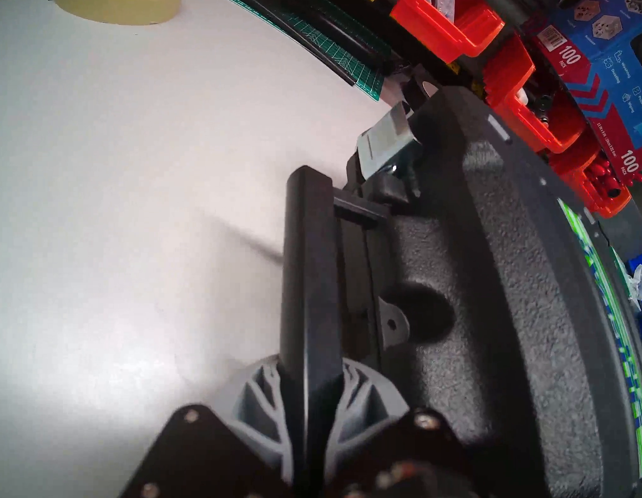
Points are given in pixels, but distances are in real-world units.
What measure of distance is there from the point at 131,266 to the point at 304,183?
3.46 inches

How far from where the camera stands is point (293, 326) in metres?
0.103

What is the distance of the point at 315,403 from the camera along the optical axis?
8.8 cm

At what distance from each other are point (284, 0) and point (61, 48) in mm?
306

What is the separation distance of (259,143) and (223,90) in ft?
0.177

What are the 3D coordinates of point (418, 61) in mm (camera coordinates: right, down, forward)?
(172, -332, 527)

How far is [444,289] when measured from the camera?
0.121 meters

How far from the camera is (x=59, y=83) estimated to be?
0.153 metres

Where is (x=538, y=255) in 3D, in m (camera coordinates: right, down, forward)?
(0.082, 0.001, 0.110)

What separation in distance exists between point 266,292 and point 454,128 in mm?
128

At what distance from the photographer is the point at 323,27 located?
382mm

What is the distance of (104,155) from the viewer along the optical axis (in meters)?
0.151

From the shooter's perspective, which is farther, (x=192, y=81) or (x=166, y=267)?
(x=192, y=81)

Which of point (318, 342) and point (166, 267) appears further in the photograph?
point (166, 267)

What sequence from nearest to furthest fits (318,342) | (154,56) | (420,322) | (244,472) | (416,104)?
(244,472), (318,342), (420,322), (154,56), (416,104)

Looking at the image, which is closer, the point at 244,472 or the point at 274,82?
the point at 244,472

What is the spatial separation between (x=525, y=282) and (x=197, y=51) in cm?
27.7

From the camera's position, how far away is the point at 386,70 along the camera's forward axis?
1.372 feet

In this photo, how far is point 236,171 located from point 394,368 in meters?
0.150

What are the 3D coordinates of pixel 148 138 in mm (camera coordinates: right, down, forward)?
(-100, -66, 171)

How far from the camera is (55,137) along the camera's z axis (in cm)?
13.9

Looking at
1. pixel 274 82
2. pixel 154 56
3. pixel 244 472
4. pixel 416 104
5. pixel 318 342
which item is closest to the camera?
pixel 244 472

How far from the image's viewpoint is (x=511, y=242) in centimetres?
11.4
